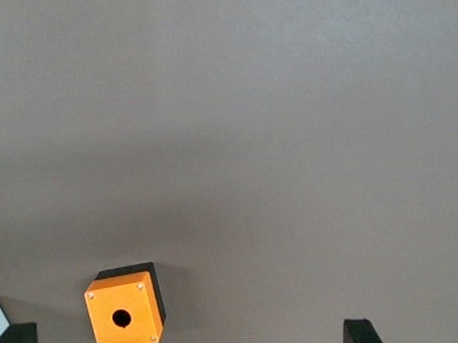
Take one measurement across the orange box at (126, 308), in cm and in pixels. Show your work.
True size ≈ 8.3 cm
Edge pixels: (89, 316), (160, 301)
Size in the image = √((160 − 89)² + (316 − 301)²) = 73 px
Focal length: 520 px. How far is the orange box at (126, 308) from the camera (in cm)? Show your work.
Depth = focal length × true size ÷ size in the image = 520 × 8.3 ÷ 73 = 59.1 cm
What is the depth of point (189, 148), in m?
0.625
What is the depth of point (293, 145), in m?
0.619
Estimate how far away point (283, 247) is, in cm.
63.9
